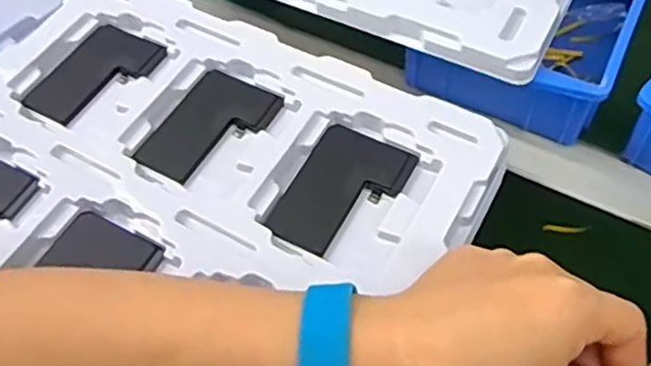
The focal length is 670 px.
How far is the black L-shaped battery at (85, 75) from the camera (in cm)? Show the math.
Edge pixels: (22, 104), (165, 48)
Real span ~ 10.1 cm
Apparent span = sqrt((165 - 22)**2 + (104 - 48)**2) = 154 px
Distance from the camera = focal length * real span / apparent span = 670 * 10.1 / 154 = 43.9 cm
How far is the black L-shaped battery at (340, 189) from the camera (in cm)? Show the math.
Edge pixels: (377, 140), (302, 249)
Real span ~ 7.5 cm
Apparent span = sqrt((377 - 302)**2 + (249 - 140)**2) = 132 px
Distance from the camera = focal length * real span / apparent span = 670 * 7.5 / 132 = 38.1 cm
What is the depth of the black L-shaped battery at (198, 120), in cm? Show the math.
Edge pixels: (251, 84), (167, 178)
Real span ~ 7.7 cm
Apparent span = sqrt((251 - 167)**2 + (178 - 84)**2) = 126 px
Distance from the camera = focal length * real span / apparent span = 670 * 7.7 / 126 = 40.9 cm
